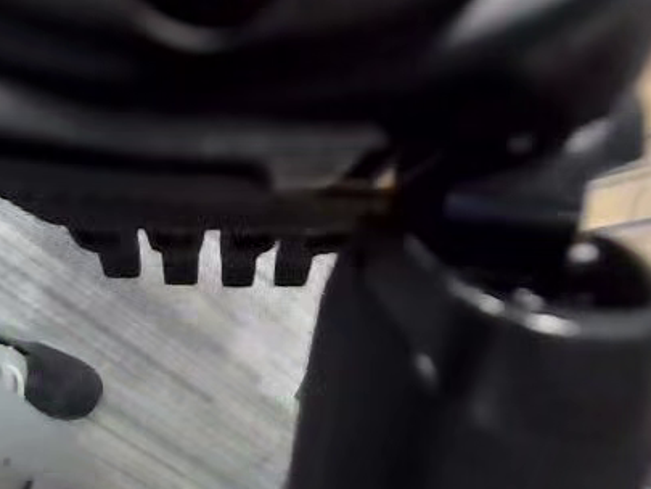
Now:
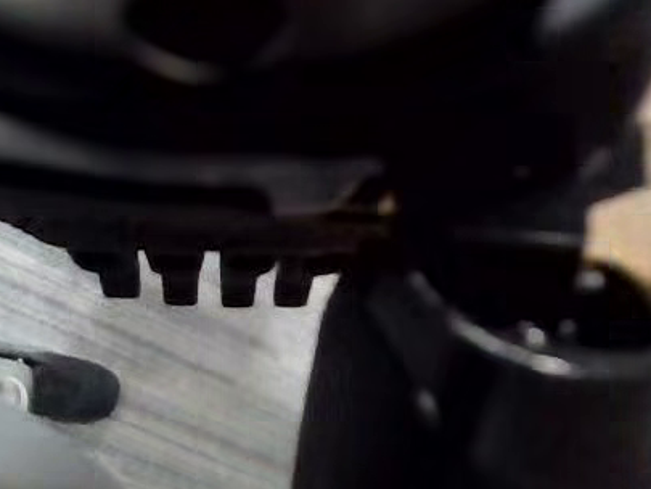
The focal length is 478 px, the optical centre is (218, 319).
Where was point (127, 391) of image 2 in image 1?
[109, 394]
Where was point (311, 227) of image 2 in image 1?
on the gripper
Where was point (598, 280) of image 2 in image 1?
on the gripper
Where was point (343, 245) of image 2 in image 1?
on the gripper
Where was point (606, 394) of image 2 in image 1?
on the gripper
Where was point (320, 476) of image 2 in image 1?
on the gripper
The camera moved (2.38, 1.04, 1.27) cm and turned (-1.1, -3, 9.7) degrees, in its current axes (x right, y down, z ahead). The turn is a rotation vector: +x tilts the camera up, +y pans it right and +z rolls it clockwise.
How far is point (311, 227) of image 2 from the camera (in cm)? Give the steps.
Match in image 1: it moves with the camera, so can't triangulate
Depth by eye ~ 6.5 cm
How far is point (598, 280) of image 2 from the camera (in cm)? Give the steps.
Match in image 1: it moves with the camera, so can't triangulate
Depth by eye ~ 5.6 cm
